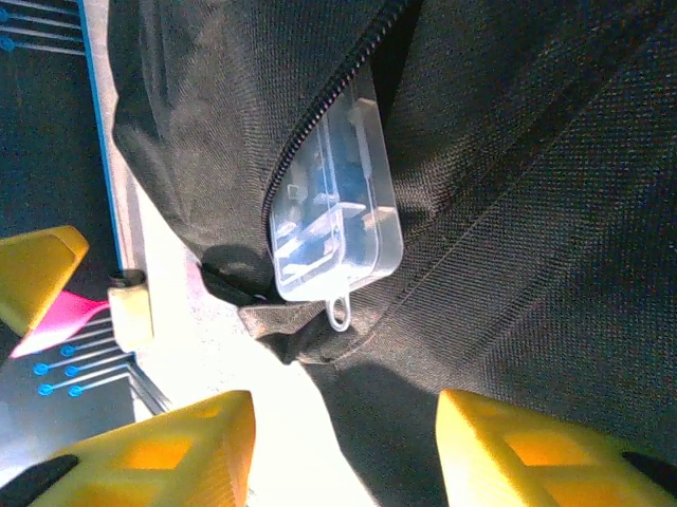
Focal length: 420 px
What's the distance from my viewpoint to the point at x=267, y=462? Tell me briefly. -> Along the camera's viewing axis, the point at x=267, y=462 is 15.0 inches out.
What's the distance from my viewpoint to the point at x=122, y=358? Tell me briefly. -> Along the camera's viewing axis, the point at x=122, y=358 is 29.0 inches out.
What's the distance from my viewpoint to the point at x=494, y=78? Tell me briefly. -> Along the camera's viewing axis, the point at x=494, y=78 is 4.1 inches out.
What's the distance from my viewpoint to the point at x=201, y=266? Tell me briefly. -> Along the camera's viewing axis, the point at x=201, y=266 is 8.6 inches out.
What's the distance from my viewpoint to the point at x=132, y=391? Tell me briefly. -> Along the camera's viewing axis, the point at x=132, y=391 is 29.6 inches out.
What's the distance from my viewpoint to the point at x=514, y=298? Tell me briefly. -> Along the camera's viewing axis, the point at x=514, y=298 is 4.6 inches out.
